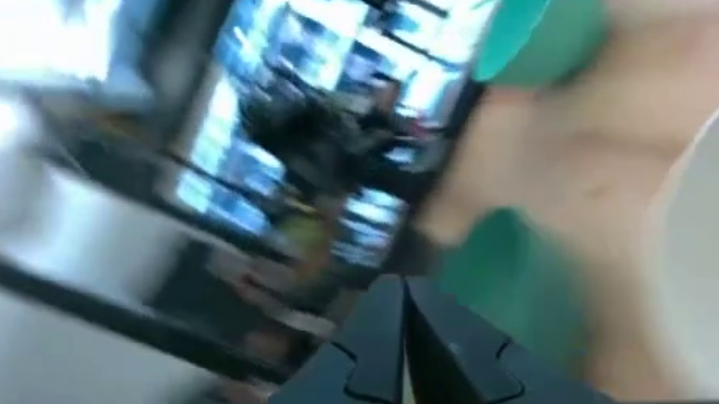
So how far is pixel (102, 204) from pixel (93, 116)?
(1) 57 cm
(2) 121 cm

(1) 57 cm

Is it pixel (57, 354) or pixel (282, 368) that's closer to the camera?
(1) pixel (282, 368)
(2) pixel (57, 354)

(1) pixel (282, 368)

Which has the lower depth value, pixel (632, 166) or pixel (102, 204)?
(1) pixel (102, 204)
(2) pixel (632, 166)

(2) pixel (632, 166)

